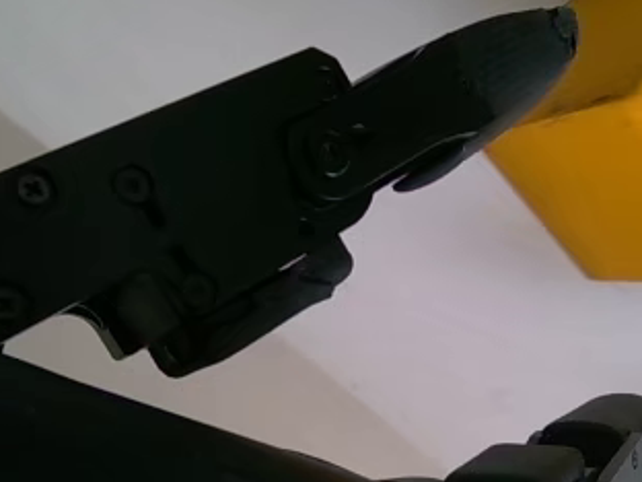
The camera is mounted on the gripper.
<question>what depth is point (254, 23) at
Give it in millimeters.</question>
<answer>293 mm</answer>
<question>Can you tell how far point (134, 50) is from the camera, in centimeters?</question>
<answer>37.3 cm</answer>
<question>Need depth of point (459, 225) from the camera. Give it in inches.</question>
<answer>12.3 in</answer>
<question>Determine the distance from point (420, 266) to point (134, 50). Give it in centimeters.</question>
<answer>15.5 cm</answer>
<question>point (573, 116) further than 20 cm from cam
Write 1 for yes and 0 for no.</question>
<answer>0</answer>
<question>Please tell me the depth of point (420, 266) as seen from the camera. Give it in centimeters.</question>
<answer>36.4 cm</answer>
